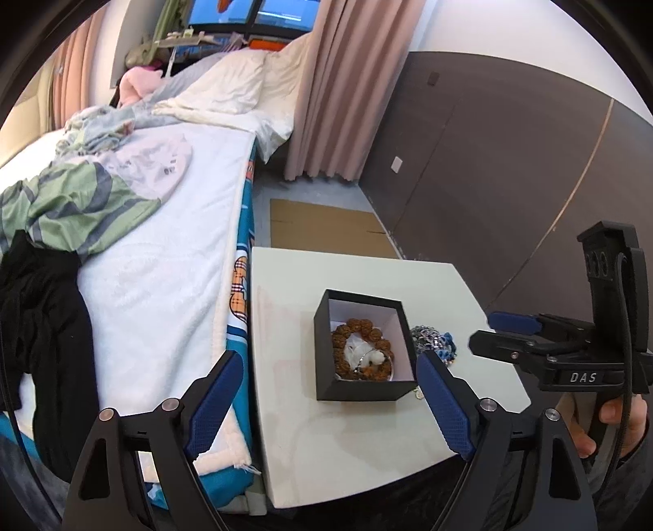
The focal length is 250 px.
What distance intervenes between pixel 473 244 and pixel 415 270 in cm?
57.4

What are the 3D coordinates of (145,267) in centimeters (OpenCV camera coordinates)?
(-26.8, -2.4, 29.7)

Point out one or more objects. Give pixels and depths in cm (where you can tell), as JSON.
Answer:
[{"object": "dark wall panel", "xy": [490, 172], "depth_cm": 76.0}, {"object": "white table", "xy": [347, 449], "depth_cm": 22.1}, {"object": "black box", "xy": [325, 327], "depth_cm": 27.4}, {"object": "bed", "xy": [155, 253], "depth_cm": 32.0}, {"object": "brown bead bracelet", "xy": [359, 327]}]

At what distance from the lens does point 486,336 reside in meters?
0.152

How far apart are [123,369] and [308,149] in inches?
65.35

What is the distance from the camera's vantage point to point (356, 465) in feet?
0.689

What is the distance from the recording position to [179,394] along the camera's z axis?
8.18 inches

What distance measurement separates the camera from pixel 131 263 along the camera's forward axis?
291 mm

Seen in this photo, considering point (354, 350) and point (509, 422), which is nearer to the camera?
point (509, 422)

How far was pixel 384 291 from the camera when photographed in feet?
1.357

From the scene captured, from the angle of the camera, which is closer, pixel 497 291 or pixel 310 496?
pixel 310 496

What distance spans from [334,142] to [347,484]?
177.2cm

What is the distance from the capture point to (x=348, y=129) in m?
1.454

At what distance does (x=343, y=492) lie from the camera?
0.184 meters

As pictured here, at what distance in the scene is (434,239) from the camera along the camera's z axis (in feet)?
3.585

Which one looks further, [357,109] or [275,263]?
[357,109]

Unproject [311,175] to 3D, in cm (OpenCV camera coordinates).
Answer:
(-11.7, -75.9, 165.1)

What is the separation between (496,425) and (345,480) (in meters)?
0.209
